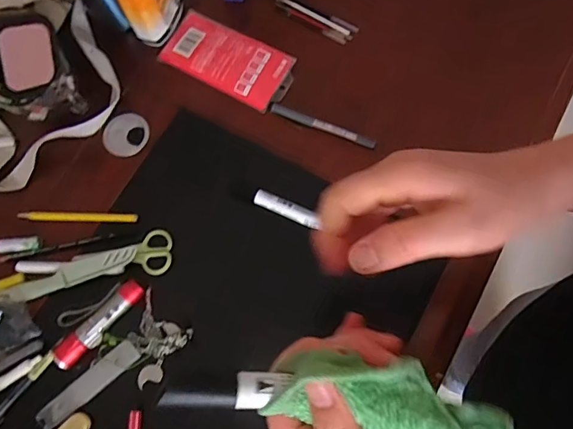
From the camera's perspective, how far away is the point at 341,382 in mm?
207

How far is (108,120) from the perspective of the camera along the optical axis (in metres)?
0.600

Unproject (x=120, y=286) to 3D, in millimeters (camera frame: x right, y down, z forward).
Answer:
(-182, 79, 528)

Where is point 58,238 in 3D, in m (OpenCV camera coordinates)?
(-0.268, 0.029, 0.564)

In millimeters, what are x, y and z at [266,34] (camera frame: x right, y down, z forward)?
(-28, -249, 664)

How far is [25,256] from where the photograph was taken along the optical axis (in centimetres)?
55.7

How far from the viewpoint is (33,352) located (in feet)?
1.708

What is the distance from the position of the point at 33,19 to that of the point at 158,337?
371mm

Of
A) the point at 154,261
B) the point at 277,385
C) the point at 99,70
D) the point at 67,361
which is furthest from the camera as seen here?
the point at 99,70

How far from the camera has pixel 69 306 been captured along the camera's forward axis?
53.8cm

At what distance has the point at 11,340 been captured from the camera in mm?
523

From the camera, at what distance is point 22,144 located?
0.602m

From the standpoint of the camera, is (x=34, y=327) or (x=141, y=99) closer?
(x=34, y=327)

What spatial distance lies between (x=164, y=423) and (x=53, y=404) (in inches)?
4.68

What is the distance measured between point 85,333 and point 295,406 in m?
0.364

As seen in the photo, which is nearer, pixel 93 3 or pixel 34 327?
pixel 34 327

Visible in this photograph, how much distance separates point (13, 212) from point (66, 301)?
13.6cm

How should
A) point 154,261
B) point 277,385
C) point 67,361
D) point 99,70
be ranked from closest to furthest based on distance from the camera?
point 277,385
point 67,361
point 154,261
point 99,70

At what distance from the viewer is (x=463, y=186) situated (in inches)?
9.48

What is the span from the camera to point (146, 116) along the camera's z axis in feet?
2.006

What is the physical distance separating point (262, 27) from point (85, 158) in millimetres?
294

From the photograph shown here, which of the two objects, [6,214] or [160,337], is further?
[6,214]

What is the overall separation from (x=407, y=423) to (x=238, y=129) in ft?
1.555
